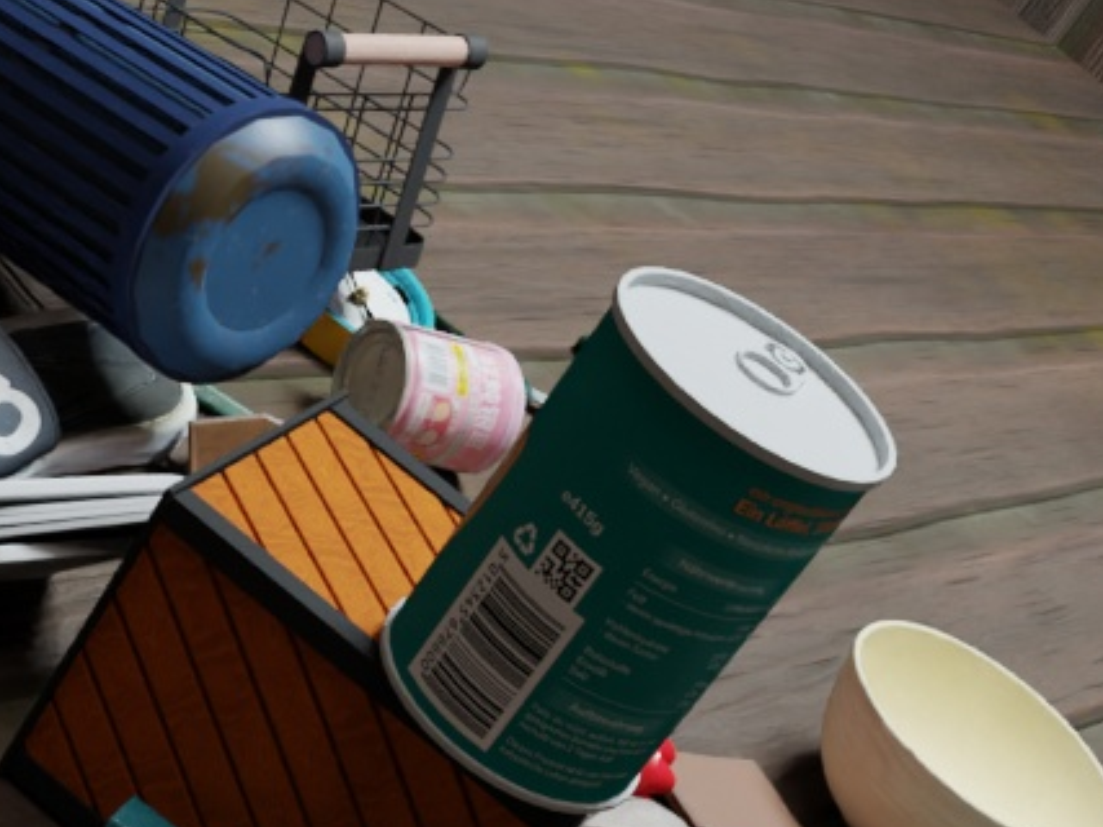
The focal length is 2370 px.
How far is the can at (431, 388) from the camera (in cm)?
118.4
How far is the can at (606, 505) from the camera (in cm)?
75.0
